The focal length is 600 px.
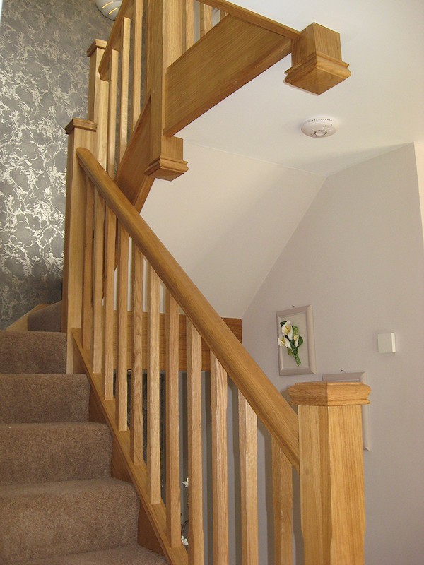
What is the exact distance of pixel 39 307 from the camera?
3.87 m

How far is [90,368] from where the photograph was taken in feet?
8.11

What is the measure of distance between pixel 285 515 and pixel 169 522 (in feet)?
1.79

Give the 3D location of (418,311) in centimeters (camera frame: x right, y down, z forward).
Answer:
(88, 13, 255)

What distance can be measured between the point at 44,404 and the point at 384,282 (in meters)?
1.57

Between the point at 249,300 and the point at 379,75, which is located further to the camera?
the point at 249,300

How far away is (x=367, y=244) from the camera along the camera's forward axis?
2.84m

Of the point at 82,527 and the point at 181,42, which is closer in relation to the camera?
the point at 82,527

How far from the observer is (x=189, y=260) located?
3256 millimetres

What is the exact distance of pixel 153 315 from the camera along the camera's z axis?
2012mm

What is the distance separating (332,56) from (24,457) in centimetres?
166

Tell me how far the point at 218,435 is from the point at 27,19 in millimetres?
3676

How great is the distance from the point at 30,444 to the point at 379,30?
1782 millimetres

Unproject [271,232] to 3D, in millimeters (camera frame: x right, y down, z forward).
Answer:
(325, -275, 3248)

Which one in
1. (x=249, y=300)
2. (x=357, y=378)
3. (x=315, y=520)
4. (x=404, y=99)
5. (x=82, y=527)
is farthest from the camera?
(x=249, y=300)

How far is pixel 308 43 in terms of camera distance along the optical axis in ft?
5.80

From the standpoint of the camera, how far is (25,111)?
409 centimetres

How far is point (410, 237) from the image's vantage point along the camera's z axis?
8.59 ft

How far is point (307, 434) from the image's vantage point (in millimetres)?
1281

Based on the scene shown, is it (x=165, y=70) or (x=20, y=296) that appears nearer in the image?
(x=165, y=70)

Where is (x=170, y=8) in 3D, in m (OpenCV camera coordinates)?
(-0.16, -1.09, 2.37)

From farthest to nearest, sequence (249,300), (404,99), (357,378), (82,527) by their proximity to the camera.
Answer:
(249,300)
(357,378)
(404,99)
(82,527)

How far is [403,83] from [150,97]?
1.00m
